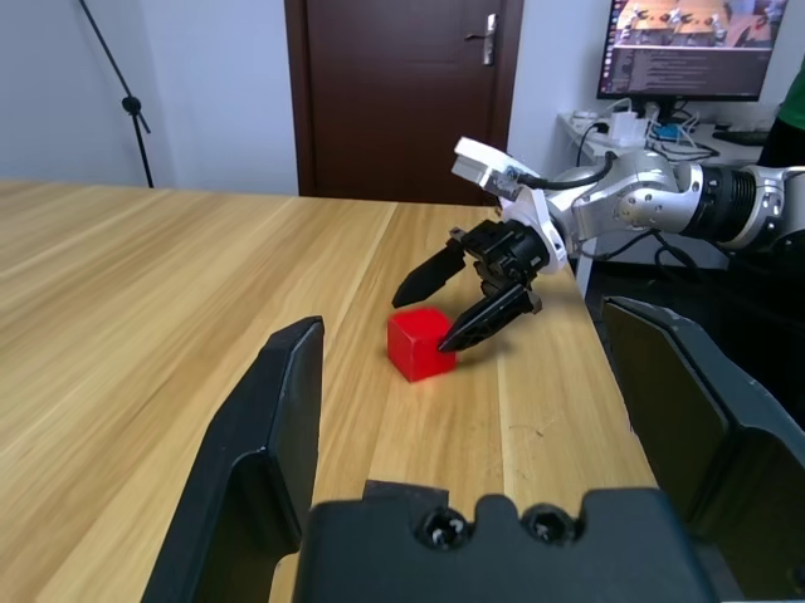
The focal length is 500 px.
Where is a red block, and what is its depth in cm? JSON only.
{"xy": [415, 333], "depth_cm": 36.5}
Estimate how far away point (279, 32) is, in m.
1.736
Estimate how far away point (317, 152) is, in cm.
192.9
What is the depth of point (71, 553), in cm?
23.6
